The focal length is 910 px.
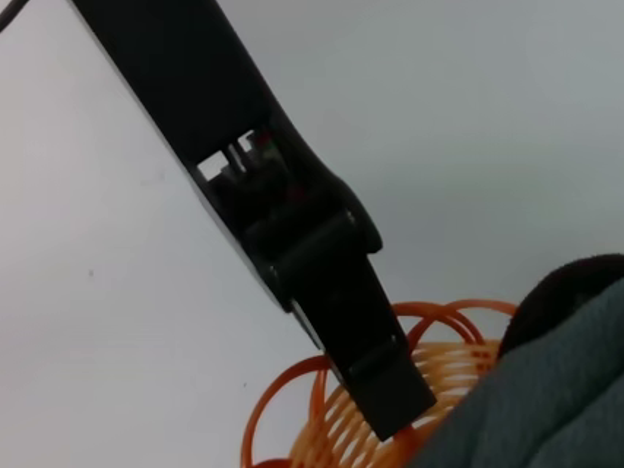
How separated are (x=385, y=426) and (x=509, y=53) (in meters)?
0.255

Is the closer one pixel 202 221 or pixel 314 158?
pixel 314 158

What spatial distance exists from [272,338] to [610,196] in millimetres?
146

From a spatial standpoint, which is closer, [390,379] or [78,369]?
[390,379]

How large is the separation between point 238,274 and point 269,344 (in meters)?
0.031

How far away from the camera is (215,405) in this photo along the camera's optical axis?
1.065ft

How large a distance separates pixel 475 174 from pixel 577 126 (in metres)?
0.054

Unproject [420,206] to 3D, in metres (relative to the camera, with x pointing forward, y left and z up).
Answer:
(0.363, -0.043, 0.011)

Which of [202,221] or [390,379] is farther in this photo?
[202,221]

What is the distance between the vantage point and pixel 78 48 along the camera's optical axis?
0.400 meters

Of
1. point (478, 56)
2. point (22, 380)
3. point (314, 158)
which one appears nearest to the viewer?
point (314, 158)

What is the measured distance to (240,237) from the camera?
0.567 ft

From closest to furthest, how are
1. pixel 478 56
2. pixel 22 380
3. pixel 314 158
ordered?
pixel 314 158 → pixel 22 380 → pixel 478 56

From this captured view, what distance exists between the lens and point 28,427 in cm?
31.9

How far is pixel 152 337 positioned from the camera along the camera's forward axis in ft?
1.106

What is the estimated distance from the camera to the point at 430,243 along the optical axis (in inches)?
14.05

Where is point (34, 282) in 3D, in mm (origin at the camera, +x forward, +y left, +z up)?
(349, 105, -18)

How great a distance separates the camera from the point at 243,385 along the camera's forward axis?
0.328 metres

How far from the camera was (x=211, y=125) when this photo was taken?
0.559 feet

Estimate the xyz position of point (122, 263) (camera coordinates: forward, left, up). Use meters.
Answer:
(0.351, 0.073, -0.011)

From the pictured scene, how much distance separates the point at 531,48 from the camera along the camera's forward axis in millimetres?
414

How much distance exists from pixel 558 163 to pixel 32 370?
0.721 feet

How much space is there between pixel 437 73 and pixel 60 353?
0.199 metres
